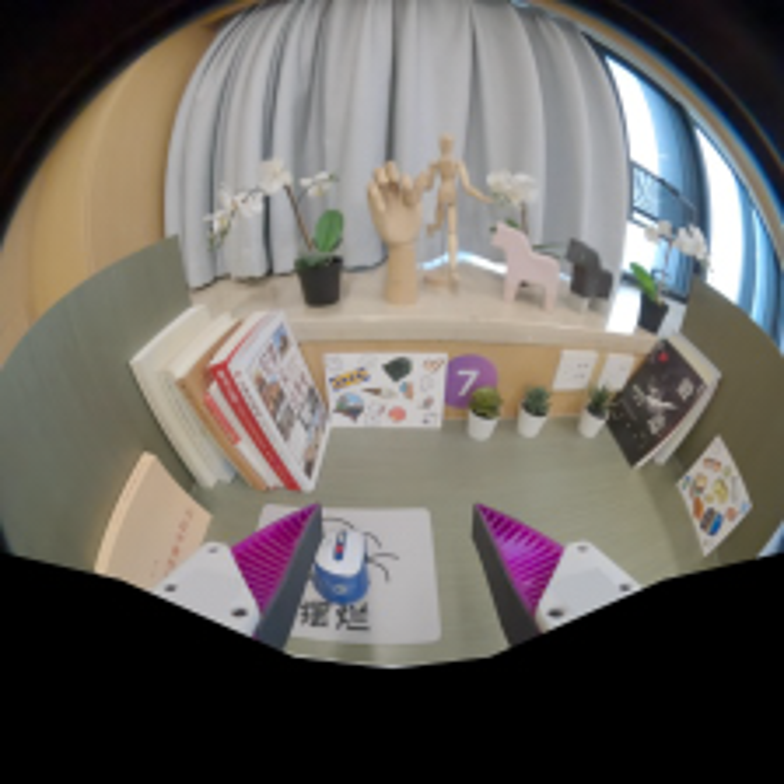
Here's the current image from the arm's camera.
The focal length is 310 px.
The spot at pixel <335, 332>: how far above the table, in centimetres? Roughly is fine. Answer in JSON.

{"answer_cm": 19}

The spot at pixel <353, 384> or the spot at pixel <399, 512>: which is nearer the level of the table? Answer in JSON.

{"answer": "spot at pixel <399, 512>"}

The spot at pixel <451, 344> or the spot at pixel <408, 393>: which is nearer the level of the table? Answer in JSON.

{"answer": "spot at pixel <408, 393>"}

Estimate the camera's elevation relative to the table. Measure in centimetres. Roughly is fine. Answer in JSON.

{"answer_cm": 40}

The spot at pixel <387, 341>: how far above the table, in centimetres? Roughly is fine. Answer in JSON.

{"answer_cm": 17}

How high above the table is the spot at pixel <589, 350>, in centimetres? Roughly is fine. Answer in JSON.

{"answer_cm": 17}

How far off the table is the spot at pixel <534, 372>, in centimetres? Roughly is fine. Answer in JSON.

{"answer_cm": 11}

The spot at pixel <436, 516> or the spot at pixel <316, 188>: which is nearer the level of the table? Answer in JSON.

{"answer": "spot at pixel <436, 516>"}

